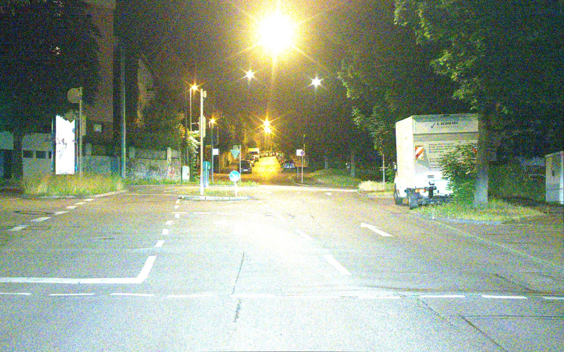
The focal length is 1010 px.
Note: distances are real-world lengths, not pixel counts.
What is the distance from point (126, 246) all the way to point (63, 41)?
33.7 m

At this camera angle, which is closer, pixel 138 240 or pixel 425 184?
pixel 138 240

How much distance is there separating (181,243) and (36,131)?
34.4 meters

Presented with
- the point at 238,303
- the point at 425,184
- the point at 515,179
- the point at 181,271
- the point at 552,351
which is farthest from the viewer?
the point at 515,179

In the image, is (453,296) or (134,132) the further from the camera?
(134,132)

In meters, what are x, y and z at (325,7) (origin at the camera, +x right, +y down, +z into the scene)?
(2.06, -7.36, 45.23)

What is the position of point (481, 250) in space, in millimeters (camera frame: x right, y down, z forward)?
(3618, 1389, 18058)

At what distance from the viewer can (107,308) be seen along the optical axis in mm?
10413

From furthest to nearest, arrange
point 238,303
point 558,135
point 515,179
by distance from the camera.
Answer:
point 558,135
point 515,179
point 238,303

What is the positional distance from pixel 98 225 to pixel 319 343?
15.1 metres

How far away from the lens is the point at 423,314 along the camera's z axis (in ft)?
33.9

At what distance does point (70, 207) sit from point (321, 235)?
37.8ft

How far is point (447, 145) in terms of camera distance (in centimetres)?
3152

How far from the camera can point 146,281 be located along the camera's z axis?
504 inches

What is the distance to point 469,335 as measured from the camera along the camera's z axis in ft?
29.7

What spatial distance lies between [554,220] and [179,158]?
1956 inches

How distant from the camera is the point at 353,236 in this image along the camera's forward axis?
21.0 m

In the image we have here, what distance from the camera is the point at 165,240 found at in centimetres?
1912

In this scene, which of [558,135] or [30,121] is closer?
[30,121]

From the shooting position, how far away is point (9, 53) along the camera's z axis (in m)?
50.3

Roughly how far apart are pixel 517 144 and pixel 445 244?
36.7 m

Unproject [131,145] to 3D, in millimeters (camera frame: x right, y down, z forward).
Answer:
(-10169, -1795, 68682)

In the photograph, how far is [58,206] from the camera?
3069 cm
